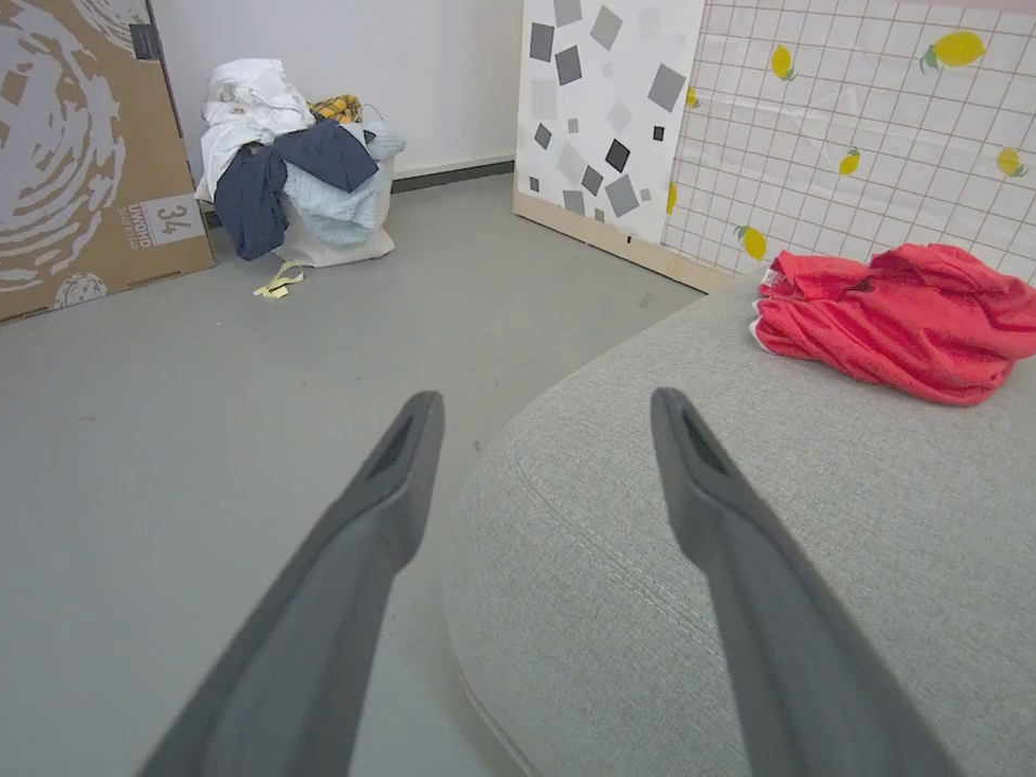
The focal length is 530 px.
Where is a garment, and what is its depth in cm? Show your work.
Position in the image: (918, 322)
Edge pixels: (888, 385), (928, 246)
Span in pixels = √((928 − 888)² + (385 − 246)²) = 145 px
Physical span ≈ 9.5 cm
Distance from the camera = focal length × physical span / span in pixels = 530 × 9.5 / 145 = 34.7 cm
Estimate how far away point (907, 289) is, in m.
0.35
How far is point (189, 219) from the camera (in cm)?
124.8
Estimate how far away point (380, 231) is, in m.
1.43
